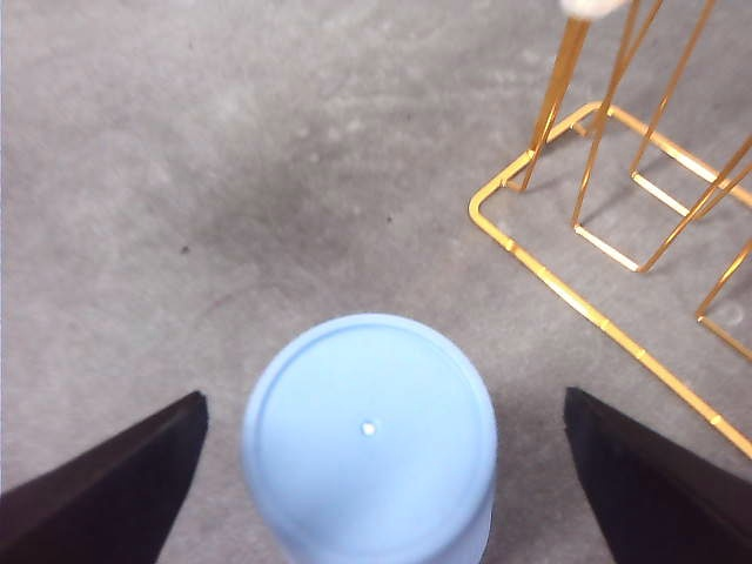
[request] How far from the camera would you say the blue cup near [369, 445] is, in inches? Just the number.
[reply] 4.6
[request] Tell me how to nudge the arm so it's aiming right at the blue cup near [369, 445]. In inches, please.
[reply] left: 0.2; down: 0.1
